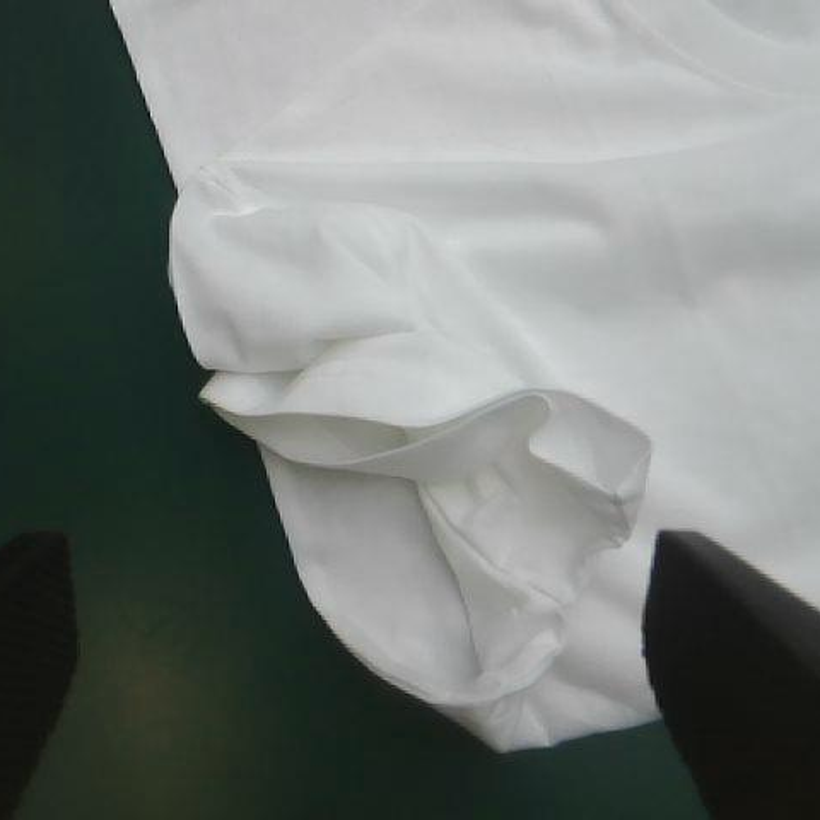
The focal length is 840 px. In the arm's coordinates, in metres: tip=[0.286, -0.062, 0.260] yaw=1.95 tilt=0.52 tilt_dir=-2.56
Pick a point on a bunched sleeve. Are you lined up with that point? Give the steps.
Bunched sleeve: pixel (450, 445)
Spot straight below the gripper: (423, 527)
Gap right in the image ≈ 0.011 m
Gap up in the image ≈ 0.027 m
Image right, in the arm's axes = (cos(yaw), sin(yaw)) = (cos(1.95), sin(1.95)) = (-0.370, 0.929)
Image up, in the arm's axes = (-sin(yaw), cos(yaw)) = (-0.929, -0.370)
Move = gap right · image right + gap up · image up = 0.011 · (-0.370, 0.929) + 0.027 · (-0.929, -0.370) = (-0.029, 0.000) m
Goal = tip + move = (0.286, -0.062) + (-0.029, 0.000) = (0.257, -0.062) m
Distance to move = √((-0.029)² + 0.000²) = 0.029 m
Lined up (within 0.02 m)? 0.029 ≥ 0.02, so no
